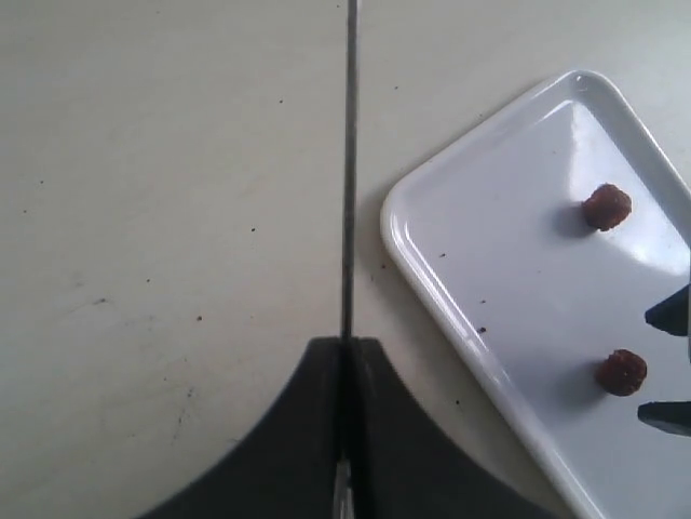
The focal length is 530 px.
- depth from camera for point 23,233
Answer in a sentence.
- Point 23,233 appears at a camera distance of 24.8 cm.
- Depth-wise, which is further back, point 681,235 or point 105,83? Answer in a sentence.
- Of point 681,235 and point 105,83, the more distant from the viewpoint is point 681,235.
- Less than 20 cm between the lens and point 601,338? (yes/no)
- no
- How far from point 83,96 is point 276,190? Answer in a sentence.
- The direct distance between point 276,190 and point 83,96 works out to 10.5 cm.
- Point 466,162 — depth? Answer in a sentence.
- Point 466,162 appears at a camera distance of 31.5 cm.
